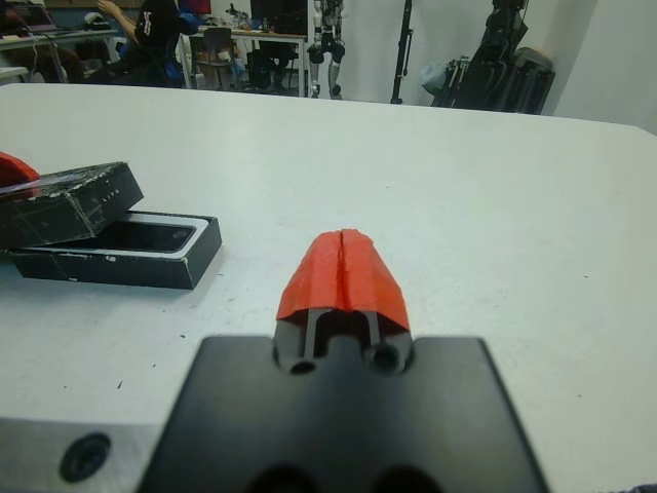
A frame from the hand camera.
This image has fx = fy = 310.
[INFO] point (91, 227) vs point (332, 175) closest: point (91, 227)
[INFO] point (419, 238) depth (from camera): 22.9 cm
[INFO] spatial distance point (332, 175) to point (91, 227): 20.8 cm
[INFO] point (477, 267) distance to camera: 20.6 cm
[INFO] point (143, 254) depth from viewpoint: 16.3 cm
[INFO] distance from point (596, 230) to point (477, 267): 13.7 cm
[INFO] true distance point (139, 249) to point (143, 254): 0.8 cm
